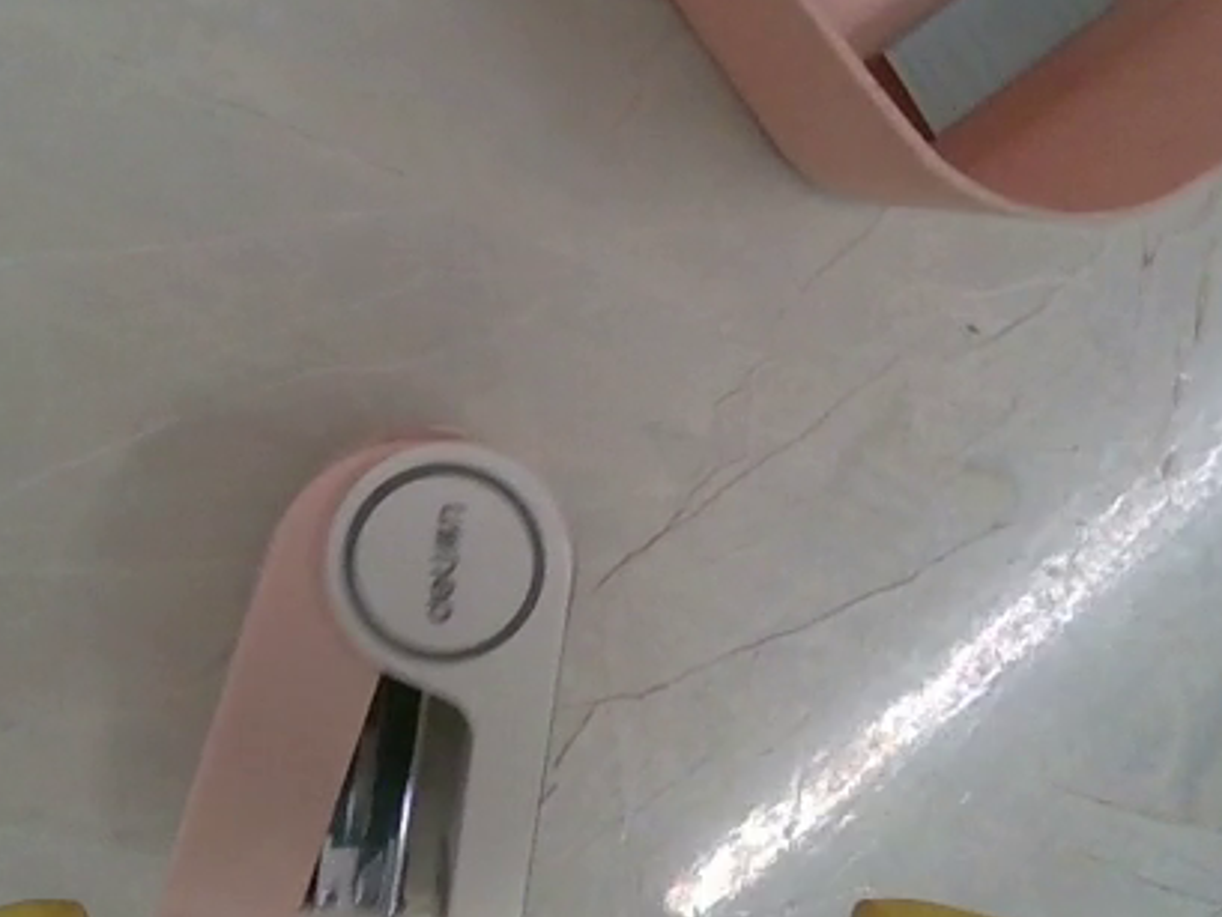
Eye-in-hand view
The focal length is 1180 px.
the stapler seen at (413, 577) how wide
Answer: 1.3 inches
What depth would a depth sensor at the camera report for the stapler seen at (413, 577)?
Answer: 4.8 inches
